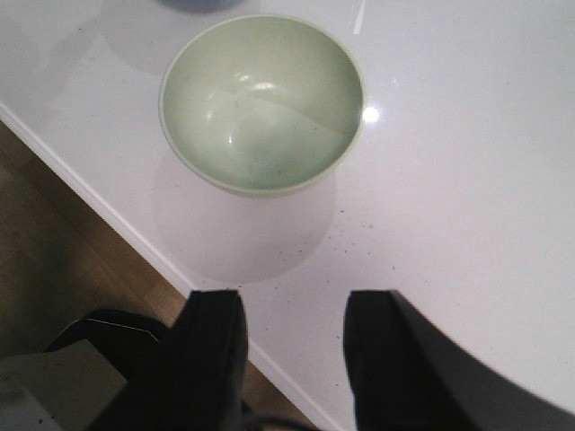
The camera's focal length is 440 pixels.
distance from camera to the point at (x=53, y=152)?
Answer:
about 344 millimetres
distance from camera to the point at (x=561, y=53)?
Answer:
about 380 millimetres
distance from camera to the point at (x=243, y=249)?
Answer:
about 318 millimetres
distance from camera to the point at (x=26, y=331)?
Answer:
about 1143 millimetres
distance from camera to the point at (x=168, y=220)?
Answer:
about 325 millimetres
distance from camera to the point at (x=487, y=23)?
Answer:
about 390 millimetres
